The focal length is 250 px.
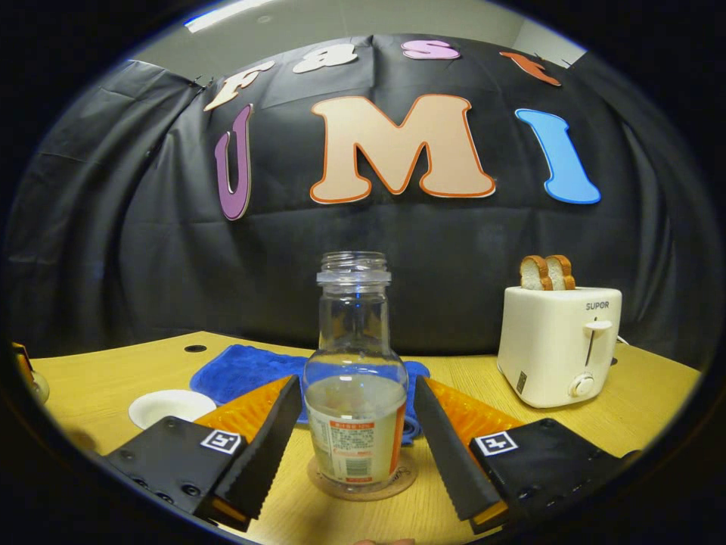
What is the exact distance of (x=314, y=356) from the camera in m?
0.132

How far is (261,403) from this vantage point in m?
0.103

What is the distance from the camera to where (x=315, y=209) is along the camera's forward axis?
0.491 meters

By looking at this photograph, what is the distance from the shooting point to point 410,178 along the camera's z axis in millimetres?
437

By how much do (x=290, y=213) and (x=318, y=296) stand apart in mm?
218

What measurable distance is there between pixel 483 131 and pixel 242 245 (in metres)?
0.641

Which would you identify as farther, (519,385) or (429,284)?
(429,284)

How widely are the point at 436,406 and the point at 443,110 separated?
606mm

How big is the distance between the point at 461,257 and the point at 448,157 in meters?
0.233

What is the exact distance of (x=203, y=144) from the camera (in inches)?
23.06

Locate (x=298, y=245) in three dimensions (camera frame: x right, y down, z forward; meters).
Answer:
(-0.140, -0.066, 0.507)

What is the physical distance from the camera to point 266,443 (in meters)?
0.070

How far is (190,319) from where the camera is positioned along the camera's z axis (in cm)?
60.5

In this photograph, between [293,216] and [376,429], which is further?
[293,216]

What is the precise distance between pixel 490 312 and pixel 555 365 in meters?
0.236

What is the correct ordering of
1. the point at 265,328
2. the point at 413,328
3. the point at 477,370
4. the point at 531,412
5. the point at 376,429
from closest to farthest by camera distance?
the point at 376,429 < the point at 531,412 < the point at 477,370 < the point at 413,328 < the point at 265,328

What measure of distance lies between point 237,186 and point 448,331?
61.0 cm

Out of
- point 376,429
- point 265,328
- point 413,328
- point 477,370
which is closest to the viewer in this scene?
point 376,429

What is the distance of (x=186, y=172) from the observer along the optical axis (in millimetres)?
598

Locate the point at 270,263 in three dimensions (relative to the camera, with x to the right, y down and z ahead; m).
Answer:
(-0.213, -0.023, 0.525)

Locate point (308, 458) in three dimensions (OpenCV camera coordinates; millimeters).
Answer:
(-54, 205, 165)

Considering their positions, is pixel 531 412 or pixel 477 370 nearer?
pixel 531 412

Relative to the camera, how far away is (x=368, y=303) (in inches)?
5.19
